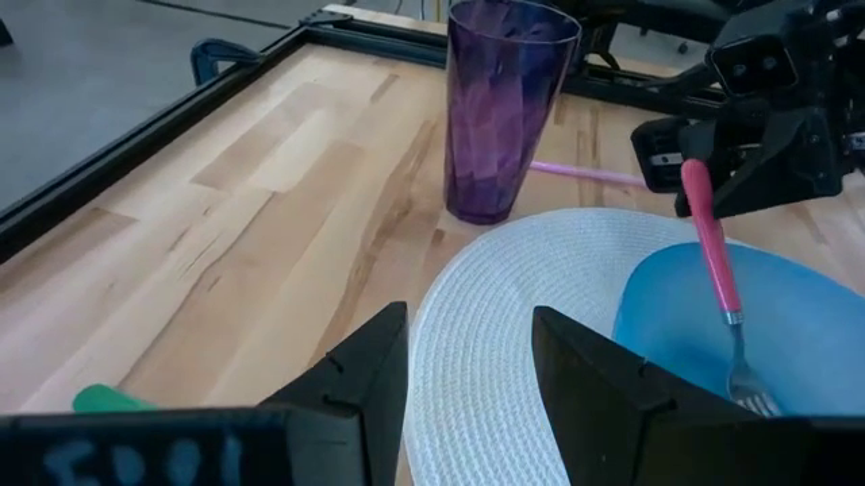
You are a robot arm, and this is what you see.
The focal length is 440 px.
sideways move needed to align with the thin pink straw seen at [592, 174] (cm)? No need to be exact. For the thin pink straw seen at [592, 174]: 15 cm to the right.
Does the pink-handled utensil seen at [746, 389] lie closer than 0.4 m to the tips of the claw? yes
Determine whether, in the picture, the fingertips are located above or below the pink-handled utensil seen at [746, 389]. The fingertips appear above the pink-handled utensil seen at [746, 389] in the picture.
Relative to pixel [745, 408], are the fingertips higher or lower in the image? The fingertips are higher in the image.
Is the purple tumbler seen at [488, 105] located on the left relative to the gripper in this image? no
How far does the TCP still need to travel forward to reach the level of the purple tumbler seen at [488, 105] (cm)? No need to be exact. The purple tumbler seen at [488, 105]: 21 cm.
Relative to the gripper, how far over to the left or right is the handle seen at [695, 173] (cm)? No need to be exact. 15 cm to the right to line up with the handle seen at [695, 173].
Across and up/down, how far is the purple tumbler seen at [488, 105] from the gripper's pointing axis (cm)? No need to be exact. To line the gripper up with the purple tumbler seen at [488, 105] in its own frame, it should move 2 cm to the right and 4 cm up.
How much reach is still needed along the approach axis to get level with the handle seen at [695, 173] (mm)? Estimated 170 mm.
